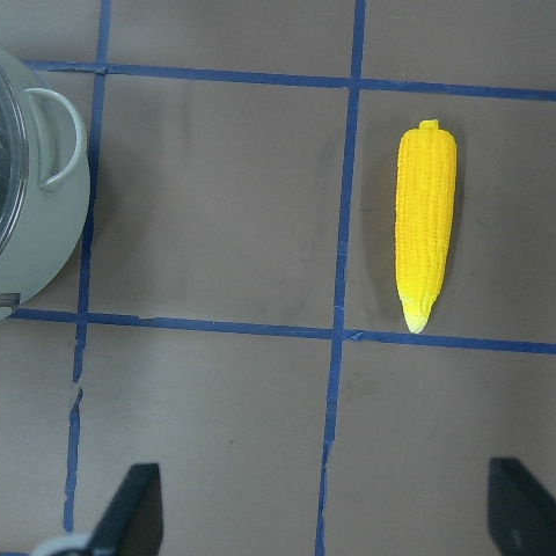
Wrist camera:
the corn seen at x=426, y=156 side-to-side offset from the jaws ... right by 11 cm
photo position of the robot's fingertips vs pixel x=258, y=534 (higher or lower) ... higher
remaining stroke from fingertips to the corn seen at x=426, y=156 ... 32 cm
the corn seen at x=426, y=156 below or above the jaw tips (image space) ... above
